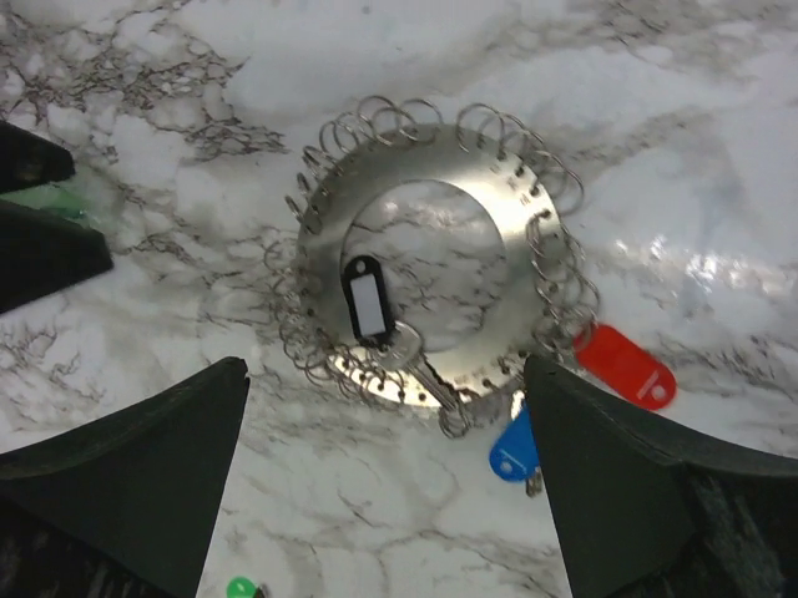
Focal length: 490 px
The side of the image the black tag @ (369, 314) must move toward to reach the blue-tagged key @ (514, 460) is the right.
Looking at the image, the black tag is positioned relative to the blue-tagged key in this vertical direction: up.
